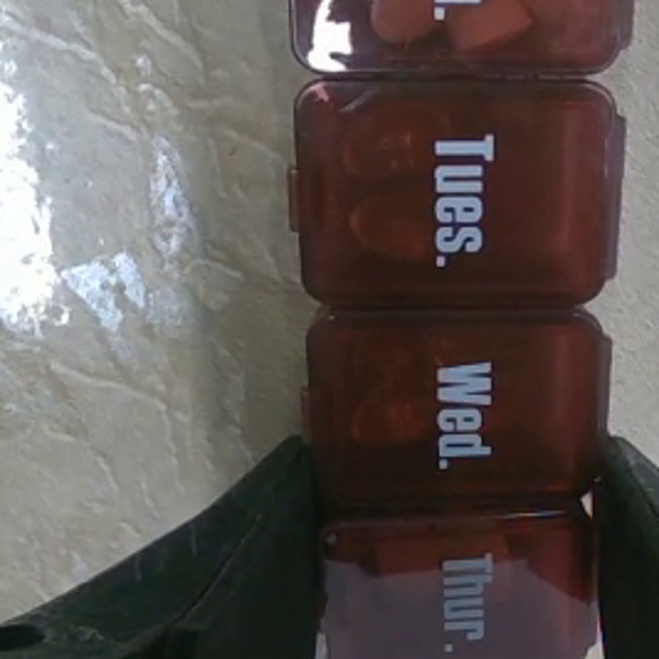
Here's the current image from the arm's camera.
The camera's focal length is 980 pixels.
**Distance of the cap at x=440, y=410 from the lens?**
12.6 cm.

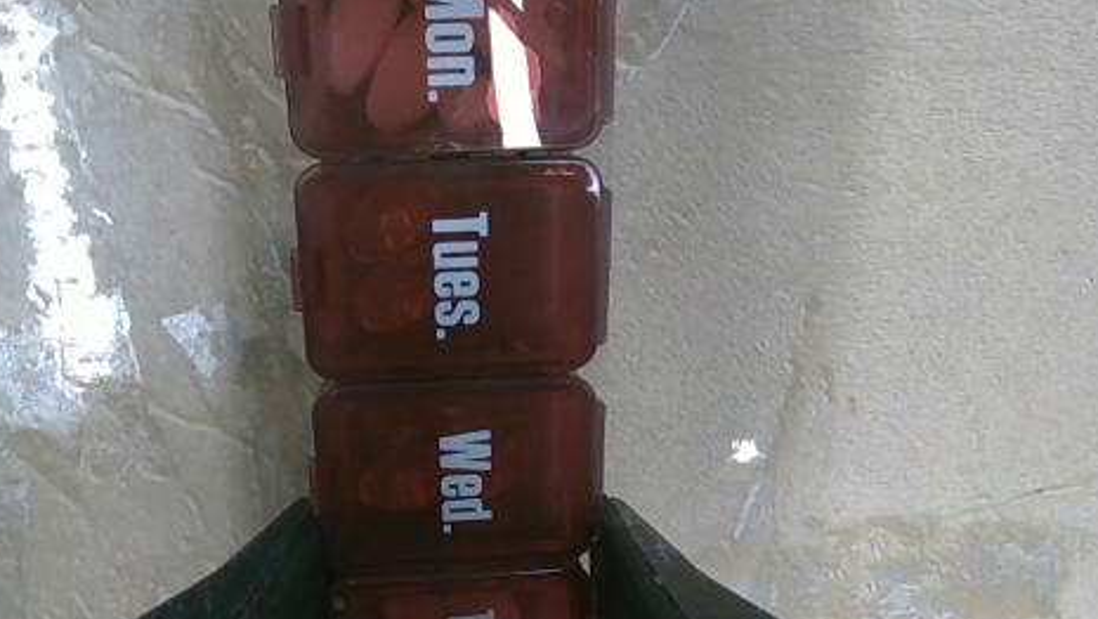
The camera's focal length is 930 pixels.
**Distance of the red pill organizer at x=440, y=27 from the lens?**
10.7 cm.

